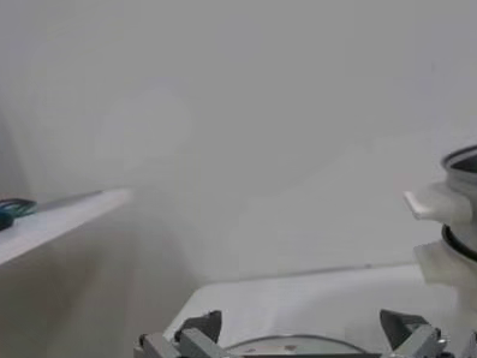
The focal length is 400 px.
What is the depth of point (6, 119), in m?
0.725
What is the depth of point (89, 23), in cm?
66.0
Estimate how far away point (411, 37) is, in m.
0.603
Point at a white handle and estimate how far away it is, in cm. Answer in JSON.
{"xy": [436, 203], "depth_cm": 33.5}
